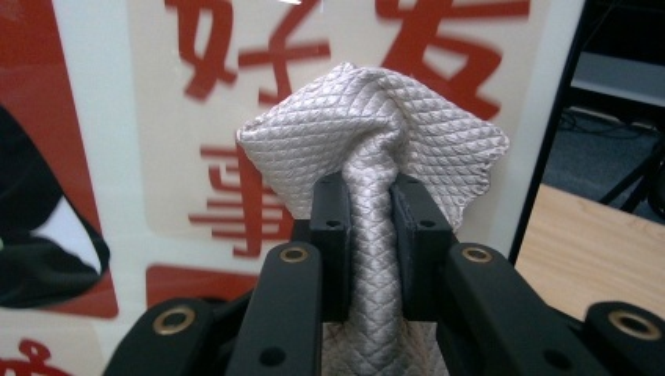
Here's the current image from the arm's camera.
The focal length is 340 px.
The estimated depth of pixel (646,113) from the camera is 66.8 in.
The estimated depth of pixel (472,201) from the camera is 4.2 in.
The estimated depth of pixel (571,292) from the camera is 12.6 in.
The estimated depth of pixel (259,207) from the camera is 4.8 in.
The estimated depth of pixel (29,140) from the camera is 4.5 in.
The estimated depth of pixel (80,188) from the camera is 4.8 in.
